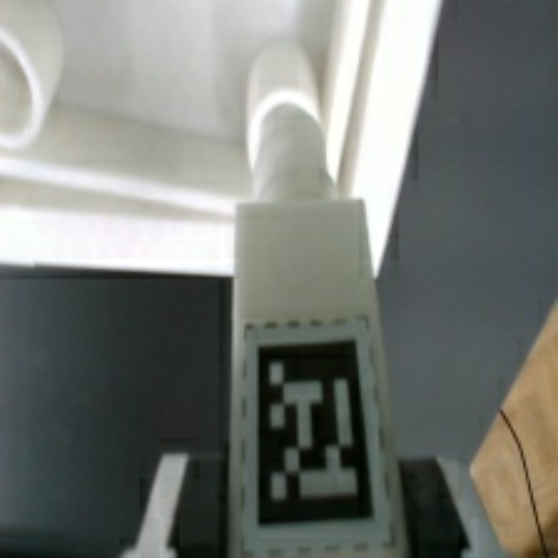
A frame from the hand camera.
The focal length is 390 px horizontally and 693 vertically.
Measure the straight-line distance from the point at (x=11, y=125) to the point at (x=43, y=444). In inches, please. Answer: 7.3 inches
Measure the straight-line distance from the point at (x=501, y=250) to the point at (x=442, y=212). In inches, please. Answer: 1.9 inches
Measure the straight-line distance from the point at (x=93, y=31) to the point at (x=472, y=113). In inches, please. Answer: 7.2 inches
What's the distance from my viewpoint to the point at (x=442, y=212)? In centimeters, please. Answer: 23.0 centimeters
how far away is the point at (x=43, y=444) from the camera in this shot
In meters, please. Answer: 0.297 meters
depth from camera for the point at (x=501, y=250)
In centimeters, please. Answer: 24.5 centimeters
